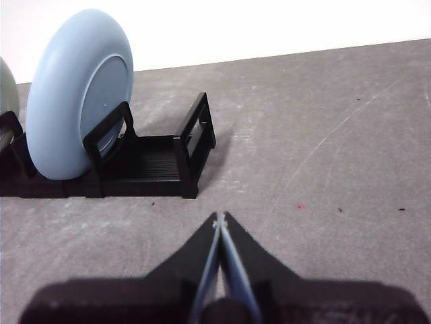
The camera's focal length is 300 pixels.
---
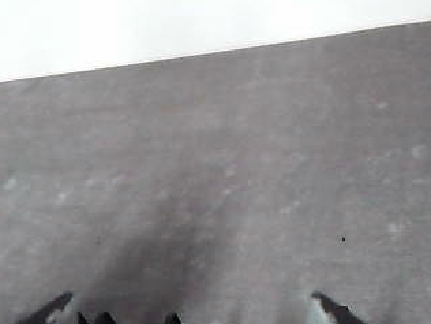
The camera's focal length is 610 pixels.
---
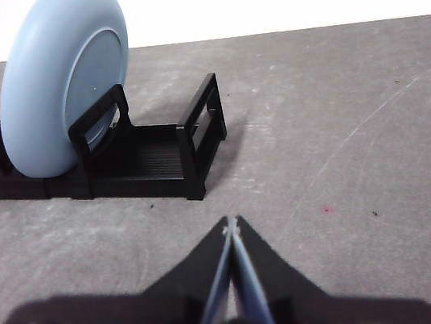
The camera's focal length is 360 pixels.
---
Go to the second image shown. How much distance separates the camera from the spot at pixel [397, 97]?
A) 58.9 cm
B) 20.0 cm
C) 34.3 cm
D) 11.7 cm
A) 58.9 cm

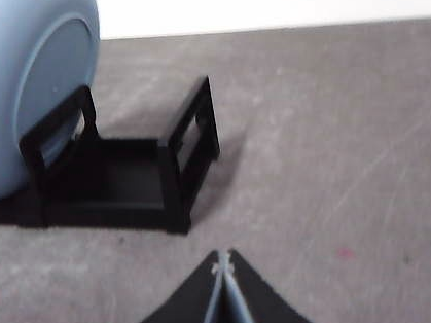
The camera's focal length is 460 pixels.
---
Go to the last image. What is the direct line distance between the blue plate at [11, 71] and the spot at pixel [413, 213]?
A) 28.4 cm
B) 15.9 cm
A) 28.4 cm

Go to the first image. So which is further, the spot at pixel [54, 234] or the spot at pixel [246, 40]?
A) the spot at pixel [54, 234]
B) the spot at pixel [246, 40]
B) the spot at pixel [246, 40]

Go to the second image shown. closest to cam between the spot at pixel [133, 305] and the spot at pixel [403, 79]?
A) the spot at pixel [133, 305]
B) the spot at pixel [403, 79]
A) the spot at pixel [133, 305]

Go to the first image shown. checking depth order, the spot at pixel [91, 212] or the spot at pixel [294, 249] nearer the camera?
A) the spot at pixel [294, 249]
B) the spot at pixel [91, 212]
A) the spot at pixel [294, 249]

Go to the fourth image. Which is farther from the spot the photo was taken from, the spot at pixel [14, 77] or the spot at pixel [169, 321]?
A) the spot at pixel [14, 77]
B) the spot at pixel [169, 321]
A) the spot at pixel [14, 77]

